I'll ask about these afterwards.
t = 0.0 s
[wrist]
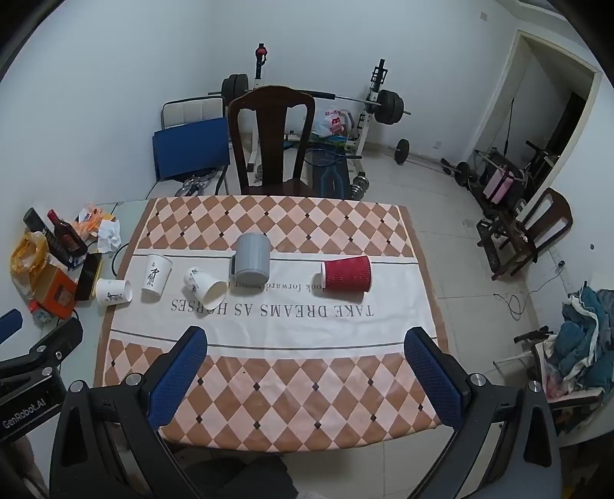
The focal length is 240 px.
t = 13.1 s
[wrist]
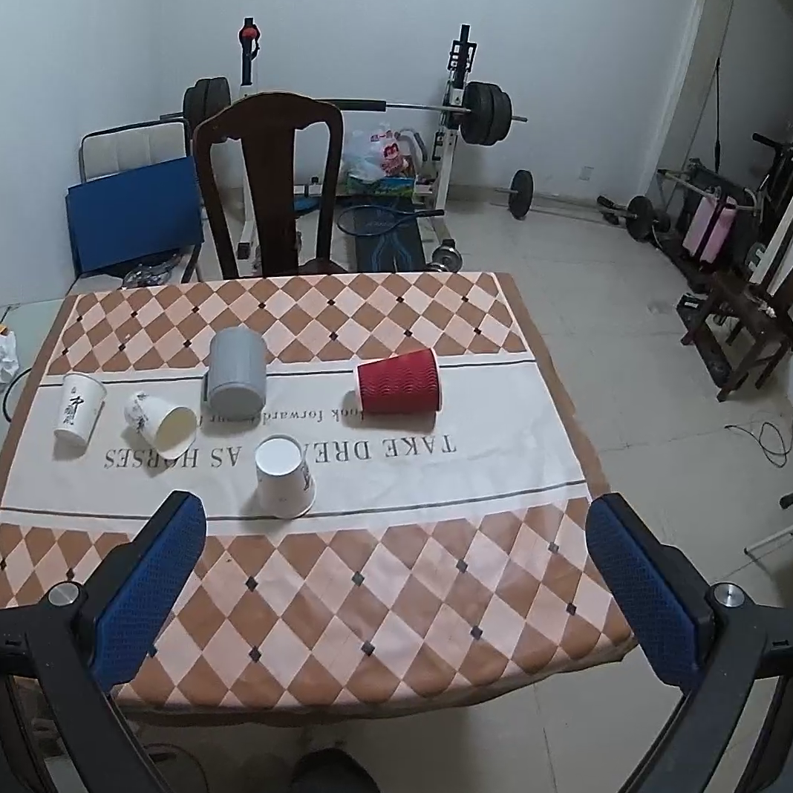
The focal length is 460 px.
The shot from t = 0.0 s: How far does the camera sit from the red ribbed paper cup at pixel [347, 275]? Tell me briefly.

Roughly 50.5 centimetres from the viewpoint.

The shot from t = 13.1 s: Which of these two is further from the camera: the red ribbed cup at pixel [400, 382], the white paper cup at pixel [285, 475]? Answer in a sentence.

The red ribbed cup is farther.

